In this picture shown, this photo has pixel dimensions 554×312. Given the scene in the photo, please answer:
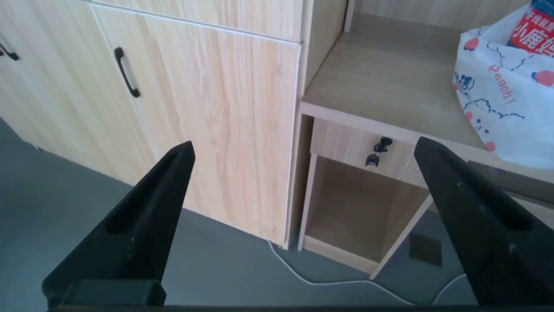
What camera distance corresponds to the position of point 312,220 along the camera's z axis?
967mm

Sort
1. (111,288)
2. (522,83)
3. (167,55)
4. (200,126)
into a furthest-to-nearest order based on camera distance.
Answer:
(200,126) > (167,55) > (522,83) > (111,288)

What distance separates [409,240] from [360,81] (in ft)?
2.30

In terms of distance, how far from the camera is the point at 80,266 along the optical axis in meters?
0.07

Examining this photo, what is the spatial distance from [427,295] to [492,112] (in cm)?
71.6

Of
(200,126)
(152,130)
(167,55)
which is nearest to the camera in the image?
(167,55)

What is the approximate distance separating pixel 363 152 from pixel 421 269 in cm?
64.2

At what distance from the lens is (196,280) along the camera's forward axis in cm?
95.0

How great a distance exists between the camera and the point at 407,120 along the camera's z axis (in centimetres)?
49.5

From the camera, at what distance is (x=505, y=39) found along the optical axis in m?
0.54

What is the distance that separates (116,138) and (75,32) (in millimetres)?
333

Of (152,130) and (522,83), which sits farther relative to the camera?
(152,130)

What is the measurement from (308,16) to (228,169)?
0.44 meters

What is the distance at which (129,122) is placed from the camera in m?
0.77

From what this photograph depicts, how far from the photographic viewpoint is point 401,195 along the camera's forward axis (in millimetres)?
872

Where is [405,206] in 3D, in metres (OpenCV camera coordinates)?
(0.343, 0.115, 0.773)

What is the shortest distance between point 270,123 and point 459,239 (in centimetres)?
50.5

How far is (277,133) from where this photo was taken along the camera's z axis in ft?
1.97

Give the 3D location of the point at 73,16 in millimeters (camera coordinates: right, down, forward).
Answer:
(-421, -303, 581)

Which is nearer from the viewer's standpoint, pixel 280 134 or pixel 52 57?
pixel 280 134

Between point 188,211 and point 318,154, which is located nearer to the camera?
point 318,154

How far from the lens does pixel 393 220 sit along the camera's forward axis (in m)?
0.87

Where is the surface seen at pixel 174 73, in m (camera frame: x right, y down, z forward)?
(-0.213, -0.187, 0.584)
